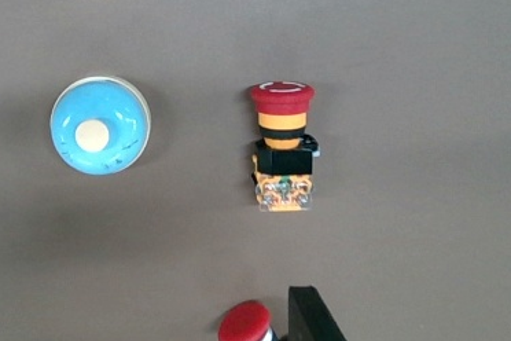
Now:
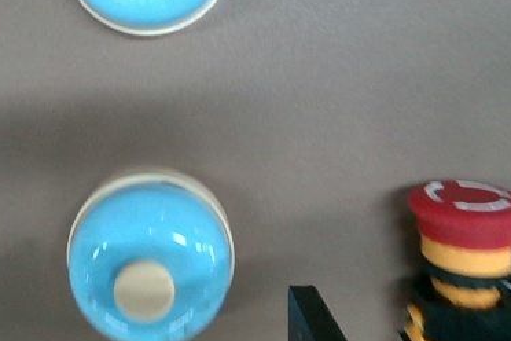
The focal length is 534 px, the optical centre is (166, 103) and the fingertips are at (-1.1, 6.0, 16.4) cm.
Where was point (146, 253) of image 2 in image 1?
[94, 116]
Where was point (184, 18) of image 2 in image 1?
out of view
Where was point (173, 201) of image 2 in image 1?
[112, 90]
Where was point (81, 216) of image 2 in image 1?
[59, 99]
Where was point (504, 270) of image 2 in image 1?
[299, 126]
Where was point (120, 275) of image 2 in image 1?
[79, 127]
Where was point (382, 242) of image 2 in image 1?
[240, 119]
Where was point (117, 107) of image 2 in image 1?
[80, 37]
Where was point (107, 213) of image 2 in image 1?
[72, 95]
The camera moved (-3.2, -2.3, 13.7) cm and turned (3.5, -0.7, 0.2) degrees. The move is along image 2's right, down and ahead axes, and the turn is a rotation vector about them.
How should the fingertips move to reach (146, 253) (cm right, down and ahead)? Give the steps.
Same point in image 1: (94, 116)
Lens distortion: small
Without the rotation = (94, 116) rotated by (-3.5, 0.7, -0.2) degrees = (101, 149)
Disparity in y = 149 - 253 = -104 px
Pixels from centre = 149 - 103 = 46 px
Depth = (focal length * move down - pixels from centre * move ahead) / disparity = (534 * (-2.3) - 46 * 13.7) / (-104) = (-1228.2 - 630.2) / (-104) = -1858.4 / (-104) = 17.9 cm
Right of the camera = (x - centre x) * depth / focal length = (146 - 166) * 17.9 / 534 = -0.7 cm
Down from the camera = (y - centre y) * depth / focal length = (253 - 103) * 17.9 / 534 = 5.0 cm
From the fingertips = (right, down, depth) - fingertips = (-0.7, 5.0, 17.9) - (-1.1, 6.0, 16.4) = (0.4, -1.0, 1.5) cm
Would closing now pinch that exact spot? no
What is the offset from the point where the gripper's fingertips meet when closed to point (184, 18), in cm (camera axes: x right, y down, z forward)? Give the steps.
Same point in image 1: out of view, so can't triangulate
Depth ≈ 18.4 cm
Right of the camera = (x - centre x) * depth / focal length = (184 - 166) * 18.4 / 534 = 0.6 cm
Down from the camera = (y - centre y) * depth / focal length = (18 - 103) * 18.4 / 534 = -2.9 cm
From the fingertips = (right, down, depth) - fingertips = (0.6, -2.9, 18.4) - (-1.1, 6.0, 16.4) = (1.7, -8.9, 2.0) cm
Would closing now pinch that exact spot? no
